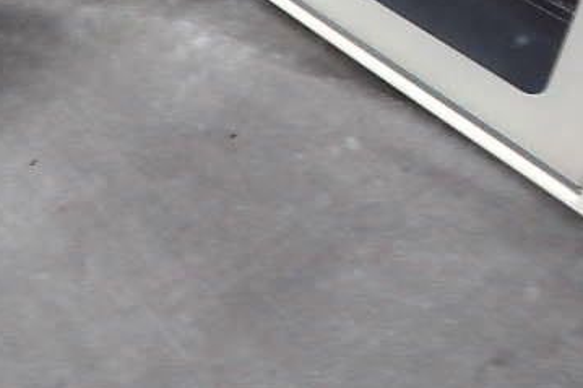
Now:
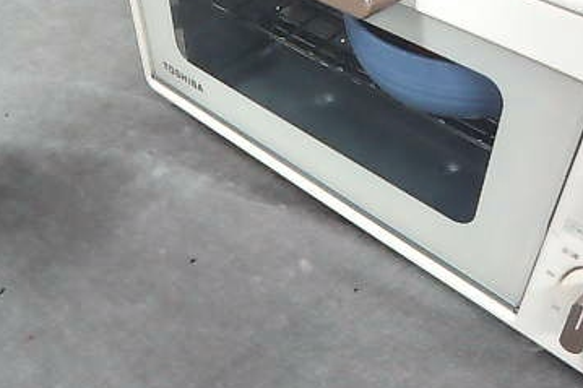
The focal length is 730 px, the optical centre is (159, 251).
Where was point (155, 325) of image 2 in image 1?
[190, 201]
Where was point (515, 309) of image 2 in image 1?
[579, 189]
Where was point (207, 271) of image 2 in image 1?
[247, 147]
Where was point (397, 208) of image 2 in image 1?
[458, 79]
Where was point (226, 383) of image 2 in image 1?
[262, 261]
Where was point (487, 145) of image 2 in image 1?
[569, 6]
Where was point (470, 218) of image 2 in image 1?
[541, 88]
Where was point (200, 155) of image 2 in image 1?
[245, 24]
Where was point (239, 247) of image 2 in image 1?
[282, 123]
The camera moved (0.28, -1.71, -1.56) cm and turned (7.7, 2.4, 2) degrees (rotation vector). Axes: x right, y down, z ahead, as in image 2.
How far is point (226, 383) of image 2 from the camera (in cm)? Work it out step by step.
Same point in image 1: (262, 261)
Lens distortion: small
Without the rotation = (262, 261) rotated by (-7.7, -2.4, -2) degrees = (234, 356)
Parallax in y = 356 - 383 = -27 px
Pixels from centre = 356 - 251 = 105 px
Depth = (focal length × move down - pixels from centre × move ahead) / parallax = (730 × (-1.71) - 105 × (-1.56)) / (-27) = (-1248.3 - (-163.8)) / (-27) = -1084.5 / (-27) = 40.2 cm
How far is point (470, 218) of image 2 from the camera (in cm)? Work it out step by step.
Same point in image 1: (541, 88)
Lens distortion: small
Without the rotation = (541, 88) rotated by (-7.7, -2.4, -2) degrees = (491, 179)
Parallax in y = 179 - 218 = -39 px
Pixels from centre = 179 - 251 = -72 px
Depth = (focal length × move down - pixels from centre × move ahead) / parallax = (730 × (-1.71) - (-72) × (-1.56)) / (-39) = (-1248.3 - 112.32) / (-39) = -1360.62 / (-39) = 34.9 cm
